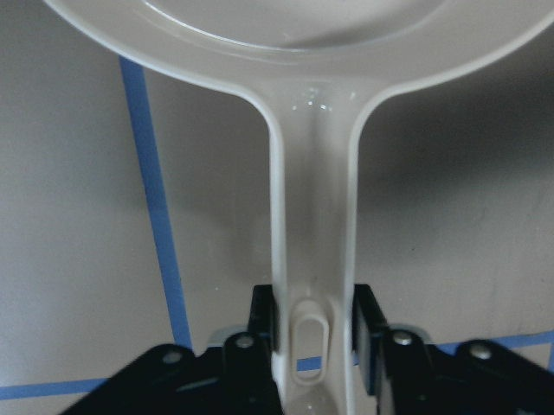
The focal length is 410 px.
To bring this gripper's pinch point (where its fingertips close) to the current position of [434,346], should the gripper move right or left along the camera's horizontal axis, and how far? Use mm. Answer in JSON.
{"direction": "right", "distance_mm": 29}

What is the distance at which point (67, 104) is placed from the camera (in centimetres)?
18.9

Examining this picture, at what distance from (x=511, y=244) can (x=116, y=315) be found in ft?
0.754

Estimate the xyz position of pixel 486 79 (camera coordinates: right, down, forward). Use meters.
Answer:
(0.100, -0.063, 0.199)

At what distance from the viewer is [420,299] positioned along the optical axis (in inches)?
9.50

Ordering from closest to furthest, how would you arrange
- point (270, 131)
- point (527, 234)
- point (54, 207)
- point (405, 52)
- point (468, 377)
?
1. point (468, 377)
2. point (270, 131)
3. point (405, 52)
4. point (54, 207)
5. point (527, 234)

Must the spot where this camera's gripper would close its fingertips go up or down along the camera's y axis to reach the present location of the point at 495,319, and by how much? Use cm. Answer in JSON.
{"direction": "down", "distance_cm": 3.2}

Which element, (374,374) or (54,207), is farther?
(54,207)

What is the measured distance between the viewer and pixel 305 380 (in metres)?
0.161

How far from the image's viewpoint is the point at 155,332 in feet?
0.773

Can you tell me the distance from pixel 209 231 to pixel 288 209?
7.2 centimetres

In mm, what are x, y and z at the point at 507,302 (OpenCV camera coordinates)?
(137, 59, 247)

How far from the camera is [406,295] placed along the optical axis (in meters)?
0.240

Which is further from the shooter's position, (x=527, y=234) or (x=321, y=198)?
(x=527, y=234)

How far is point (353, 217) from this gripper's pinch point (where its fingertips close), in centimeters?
3.8

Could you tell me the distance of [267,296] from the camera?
0.467 ft

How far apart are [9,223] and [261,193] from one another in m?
0.130

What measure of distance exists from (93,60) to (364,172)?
14.0 centimetres

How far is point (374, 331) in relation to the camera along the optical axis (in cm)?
12.0

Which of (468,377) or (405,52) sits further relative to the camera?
(405,52)

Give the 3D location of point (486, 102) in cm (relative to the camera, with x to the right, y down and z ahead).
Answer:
(10.2, -5.3, 20.3)

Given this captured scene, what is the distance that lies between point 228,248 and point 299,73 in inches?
4.03

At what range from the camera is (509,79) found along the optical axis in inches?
7.87

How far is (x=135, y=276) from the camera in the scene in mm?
222

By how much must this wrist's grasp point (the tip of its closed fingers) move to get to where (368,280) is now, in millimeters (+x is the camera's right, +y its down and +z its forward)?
(37, 4, 75)

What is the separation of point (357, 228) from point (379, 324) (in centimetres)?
10.4

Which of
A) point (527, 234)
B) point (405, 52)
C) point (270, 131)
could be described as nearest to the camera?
point (270, 131)
